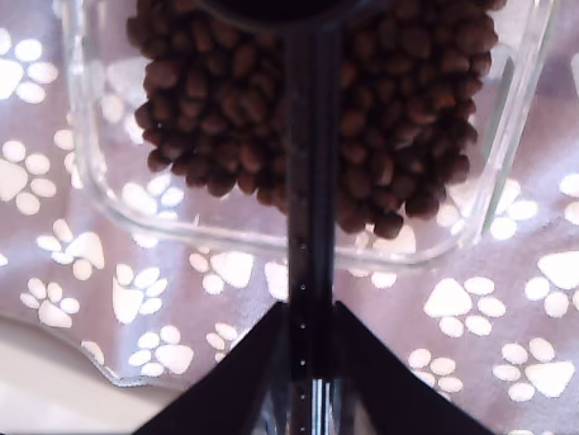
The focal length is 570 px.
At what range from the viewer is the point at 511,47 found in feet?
0.620

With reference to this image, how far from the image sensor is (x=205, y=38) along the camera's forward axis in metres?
0.162

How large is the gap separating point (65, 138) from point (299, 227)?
0.169 m

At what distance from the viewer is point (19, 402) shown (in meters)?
0.313

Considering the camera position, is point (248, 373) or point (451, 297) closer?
point (248, 373)

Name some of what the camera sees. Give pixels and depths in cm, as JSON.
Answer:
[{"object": "cat food", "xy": [203, 108], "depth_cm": 17.4}, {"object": "spoon", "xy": [309, 209], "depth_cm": 10.2}]

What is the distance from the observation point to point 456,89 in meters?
0.154

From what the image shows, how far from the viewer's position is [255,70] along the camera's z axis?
0.539 feet

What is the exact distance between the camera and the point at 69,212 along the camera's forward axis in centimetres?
25.5

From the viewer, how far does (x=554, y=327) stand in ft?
0.781

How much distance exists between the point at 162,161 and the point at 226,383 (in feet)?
0.342

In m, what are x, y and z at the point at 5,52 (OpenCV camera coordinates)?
(-0.110, -0.064, 0.223)

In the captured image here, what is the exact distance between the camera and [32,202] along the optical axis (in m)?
0.259

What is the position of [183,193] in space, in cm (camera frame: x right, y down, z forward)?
(-4.4, -1.0, 23.6)

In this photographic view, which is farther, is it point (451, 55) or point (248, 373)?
point (451, 55)

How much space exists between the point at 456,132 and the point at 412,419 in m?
0.096

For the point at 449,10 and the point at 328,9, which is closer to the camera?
the point at 328,9

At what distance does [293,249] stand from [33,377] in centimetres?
25.1
